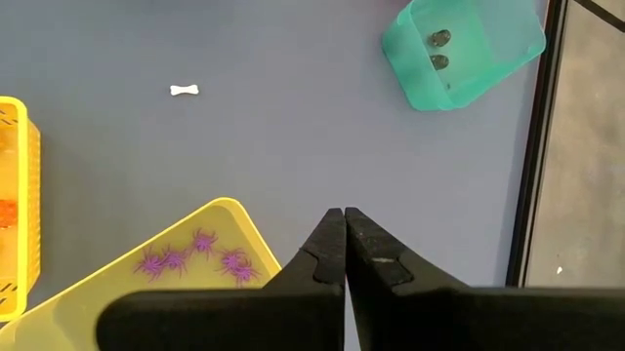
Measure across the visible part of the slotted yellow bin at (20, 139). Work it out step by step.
Actual size ≈ 14.7 cm
Edges: (20, 101), (20, 314)
Size in the image = 314 - 101 = 213 px
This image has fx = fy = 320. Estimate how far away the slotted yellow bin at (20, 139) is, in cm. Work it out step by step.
Depth = focal length · actual size / size in the image = 320 · 14.7 / 213 = 22.1 cm
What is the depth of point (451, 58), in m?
0.43
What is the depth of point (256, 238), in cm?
28.5
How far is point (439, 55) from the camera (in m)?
0.40
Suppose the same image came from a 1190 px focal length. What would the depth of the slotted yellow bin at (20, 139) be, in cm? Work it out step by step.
Depth = focal length · actual size / size in the image = 1190 · 14.7 / 213 = 82.1 cm
